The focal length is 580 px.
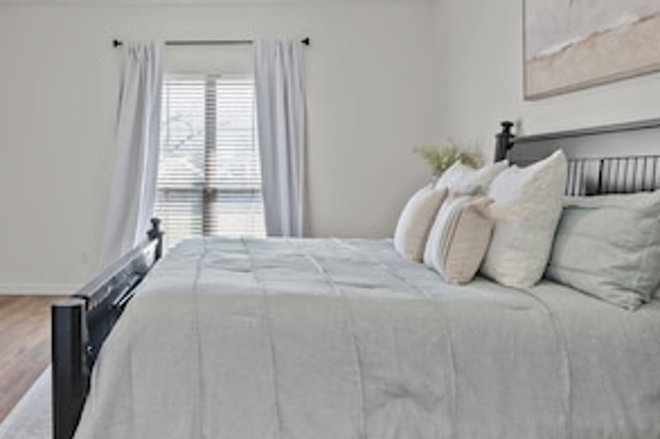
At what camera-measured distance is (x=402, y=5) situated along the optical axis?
5.27 m

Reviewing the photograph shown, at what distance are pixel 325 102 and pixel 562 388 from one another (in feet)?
11.8

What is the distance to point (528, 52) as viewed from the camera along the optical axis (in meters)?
3.70

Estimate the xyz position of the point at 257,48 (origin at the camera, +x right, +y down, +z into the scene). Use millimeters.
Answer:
(-666, -1526, 4968)

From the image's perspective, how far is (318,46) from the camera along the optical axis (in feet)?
16.8

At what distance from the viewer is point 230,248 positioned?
3080 mm

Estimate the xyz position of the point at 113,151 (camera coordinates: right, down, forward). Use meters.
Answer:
(-1.97, -0.61, 4.89)

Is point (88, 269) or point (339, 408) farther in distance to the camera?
point (88, 269)

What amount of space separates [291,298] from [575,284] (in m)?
1.04

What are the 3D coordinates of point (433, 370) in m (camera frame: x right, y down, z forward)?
(0.29, 0.46, 1.96)

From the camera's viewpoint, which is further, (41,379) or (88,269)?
(88,269)

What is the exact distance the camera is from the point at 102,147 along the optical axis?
4875mm

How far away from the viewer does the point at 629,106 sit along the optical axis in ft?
9.66

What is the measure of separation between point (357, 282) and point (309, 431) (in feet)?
2.00

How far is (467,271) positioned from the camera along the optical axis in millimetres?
2396

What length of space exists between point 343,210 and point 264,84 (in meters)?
1.32

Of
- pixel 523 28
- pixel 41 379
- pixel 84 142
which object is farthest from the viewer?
pixel 84 142

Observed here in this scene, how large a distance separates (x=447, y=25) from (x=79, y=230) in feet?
12.0

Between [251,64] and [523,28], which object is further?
[251,64]

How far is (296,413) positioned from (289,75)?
12.1 ft

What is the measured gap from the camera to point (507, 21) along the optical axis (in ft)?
13.1

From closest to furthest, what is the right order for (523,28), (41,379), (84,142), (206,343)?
1. (206,343)
2. (41,379)
3. (523,28)
4. (84,142)

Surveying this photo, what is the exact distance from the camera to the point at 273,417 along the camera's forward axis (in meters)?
1.87
